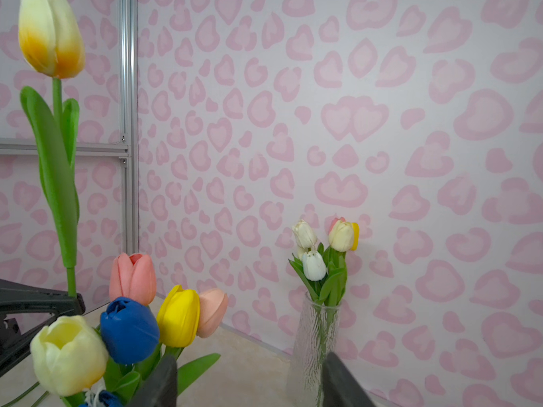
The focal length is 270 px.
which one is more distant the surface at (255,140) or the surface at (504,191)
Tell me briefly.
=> The surface at (255,140) is farther.
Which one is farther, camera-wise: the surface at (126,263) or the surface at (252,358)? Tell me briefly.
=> The surface at (252,358) is farther.
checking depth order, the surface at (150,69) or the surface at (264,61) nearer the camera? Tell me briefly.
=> The surface at (264,61) is closest.
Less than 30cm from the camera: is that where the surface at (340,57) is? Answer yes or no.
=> No
